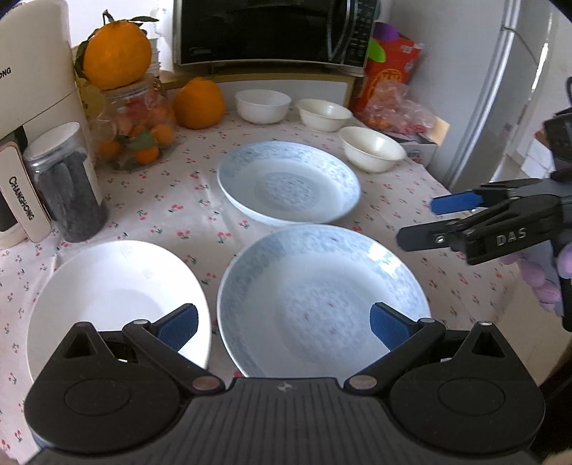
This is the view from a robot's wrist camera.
Tell me how far into the scene pixel <440, 80> sits, measured from the camera. Round it.
Answer: 69 cm
Which of these two is further from the camera: pixel <133, 186>, pixel <350, 355>?
Answer: pixel <133, 186>
In three-dimensional space, how far apart are pixel <387, 150> and pixel <291, 232>? Round it.
Answer: 29 cm
closer to camera: pixel <387, 150> or pixel <300, 101>?
Answer: pixel <387, 150>
checking depth order, pixel <171, 44> or pixel <291, 232> nearer the camera?
Answer: pixel <291, 232>
